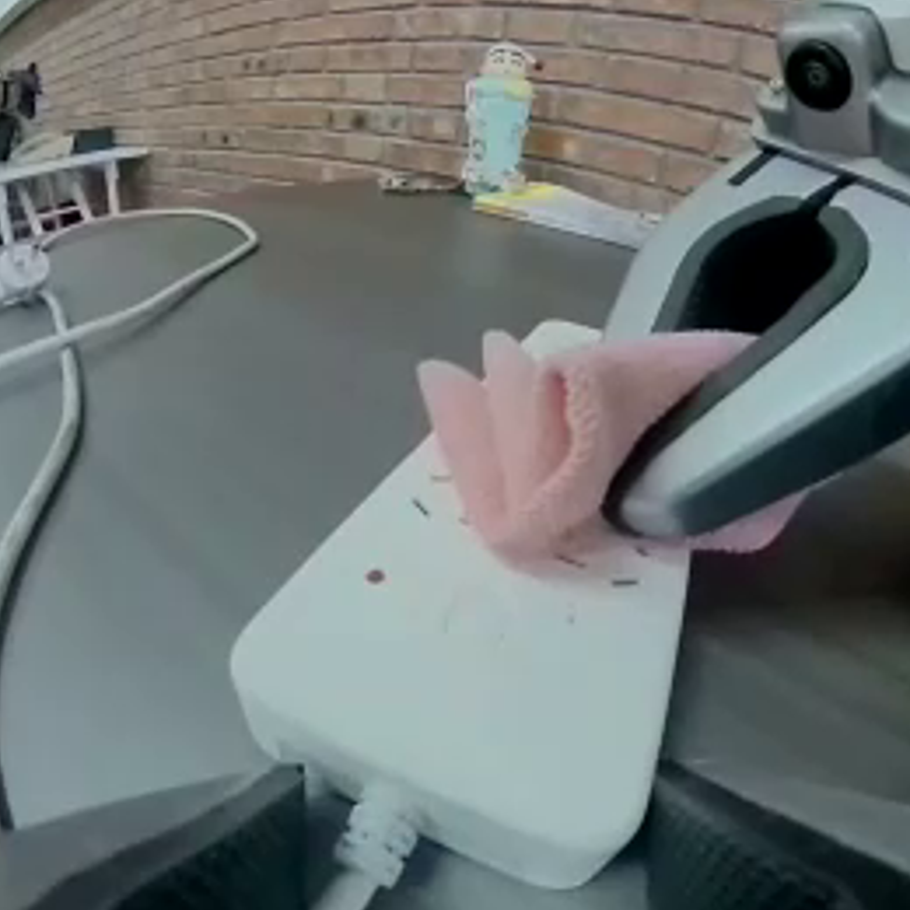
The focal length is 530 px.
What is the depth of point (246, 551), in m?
0.156
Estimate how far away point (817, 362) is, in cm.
9.6
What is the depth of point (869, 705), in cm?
13.6
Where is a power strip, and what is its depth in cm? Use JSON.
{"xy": [470, 691], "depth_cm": 9.7}
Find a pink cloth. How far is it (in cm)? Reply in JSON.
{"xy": [551, 432], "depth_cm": 10.8}
